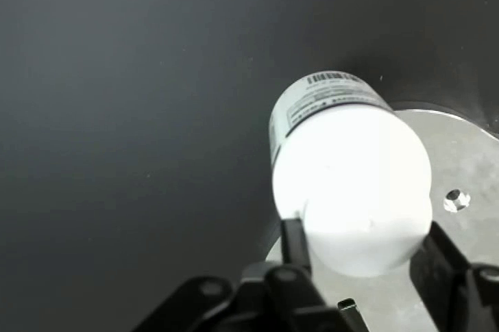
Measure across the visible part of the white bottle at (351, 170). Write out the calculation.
Real span ≈ 4.5 cm
Opposite edges: (301, 219), (402, 121)
Span in the image = √((402 − 301)² + (219 − 121)²) = 141 px
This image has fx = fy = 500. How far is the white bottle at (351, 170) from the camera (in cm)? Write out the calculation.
Depth = focal length × real span / span in the image = 500 × 4.5 / 141 = 16.0 cm
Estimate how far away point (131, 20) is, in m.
0.292
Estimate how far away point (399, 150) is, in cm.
15.7
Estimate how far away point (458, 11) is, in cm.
28.2
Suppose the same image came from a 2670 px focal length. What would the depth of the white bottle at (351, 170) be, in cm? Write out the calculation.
Depth = focal length × real span / span in the image = 2670 × 4.5 / 141 = 85.2 cm
